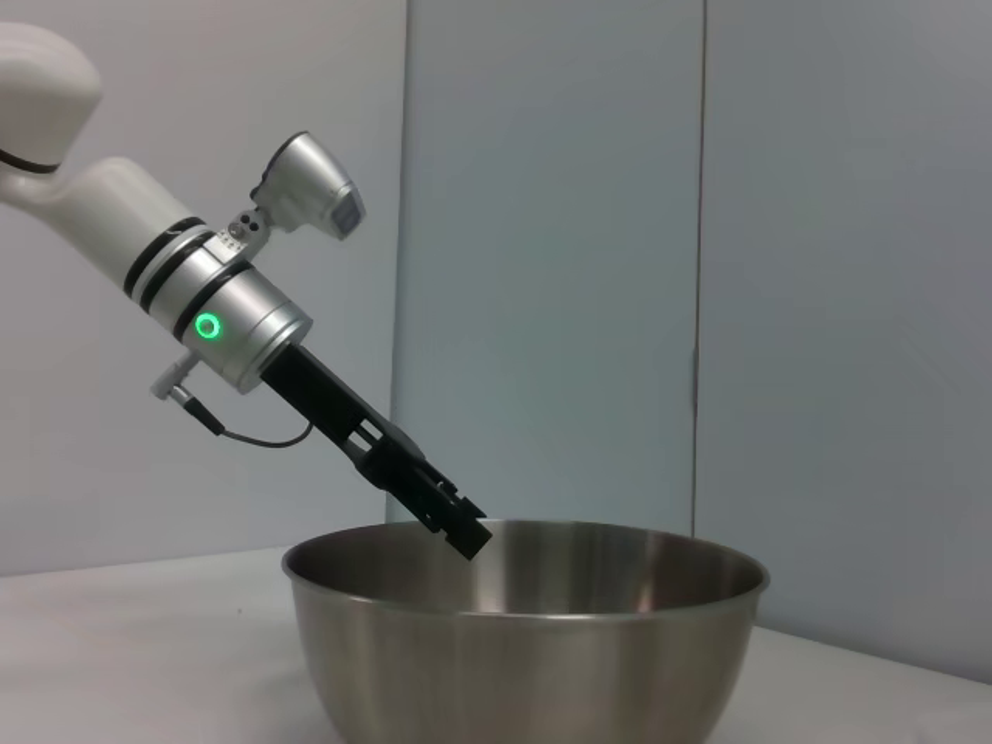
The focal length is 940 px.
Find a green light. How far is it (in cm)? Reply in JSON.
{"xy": [208, 324], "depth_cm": 49.4}
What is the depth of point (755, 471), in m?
0.694
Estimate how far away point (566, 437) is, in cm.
83.9
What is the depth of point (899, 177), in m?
0.618
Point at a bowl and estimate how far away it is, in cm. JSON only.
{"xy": [580, 634], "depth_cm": 34.3}
